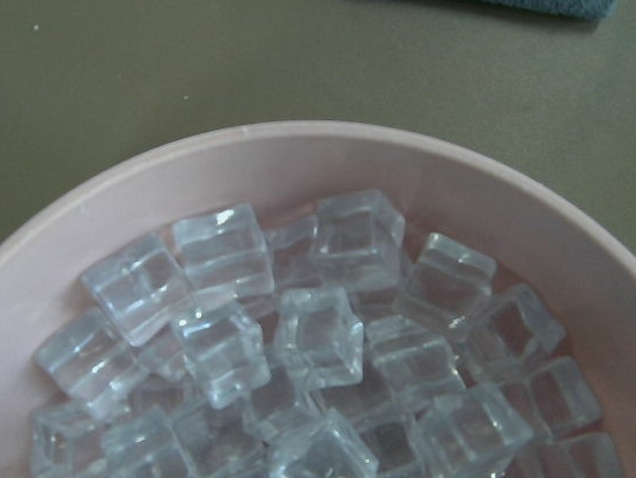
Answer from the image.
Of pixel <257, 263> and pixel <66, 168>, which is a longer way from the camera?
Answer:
pixel <66, 168>
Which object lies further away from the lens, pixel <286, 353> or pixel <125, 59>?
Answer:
pixel <125, 59>
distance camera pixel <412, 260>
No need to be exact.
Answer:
16 cm
